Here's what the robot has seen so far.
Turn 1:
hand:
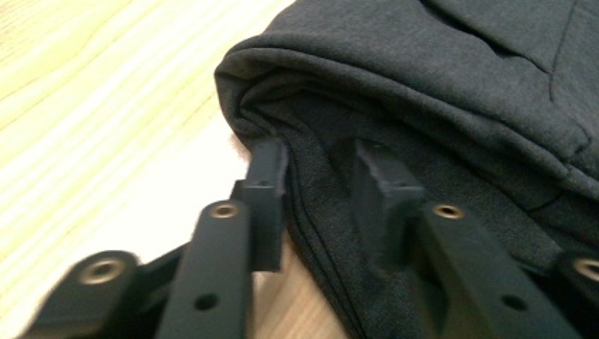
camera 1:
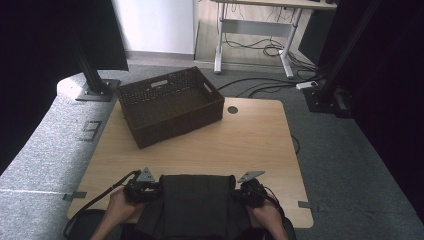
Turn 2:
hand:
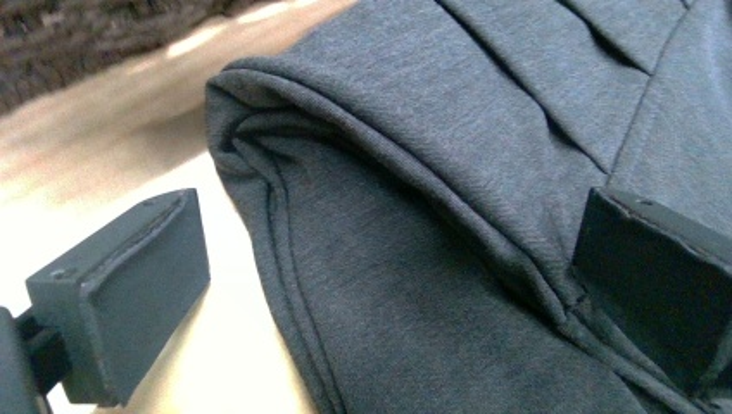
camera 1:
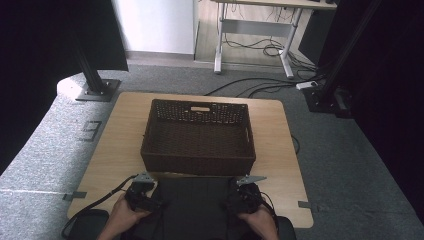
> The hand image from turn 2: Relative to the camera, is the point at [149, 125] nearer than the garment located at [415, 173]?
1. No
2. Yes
1
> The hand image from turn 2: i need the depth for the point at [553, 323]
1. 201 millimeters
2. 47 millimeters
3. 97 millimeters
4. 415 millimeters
3
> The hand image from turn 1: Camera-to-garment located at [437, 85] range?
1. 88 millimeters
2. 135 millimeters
1
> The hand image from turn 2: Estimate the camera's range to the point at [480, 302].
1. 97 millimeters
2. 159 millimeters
1
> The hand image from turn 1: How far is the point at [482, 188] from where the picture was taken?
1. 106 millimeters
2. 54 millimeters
1
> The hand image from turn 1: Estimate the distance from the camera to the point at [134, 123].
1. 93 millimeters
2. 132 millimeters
2
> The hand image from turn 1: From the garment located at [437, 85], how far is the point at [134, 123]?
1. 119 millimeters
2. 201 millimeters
1
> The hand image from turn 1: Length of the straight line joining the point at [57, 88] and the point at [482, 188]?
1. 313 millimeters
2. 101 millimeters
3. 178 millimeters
3
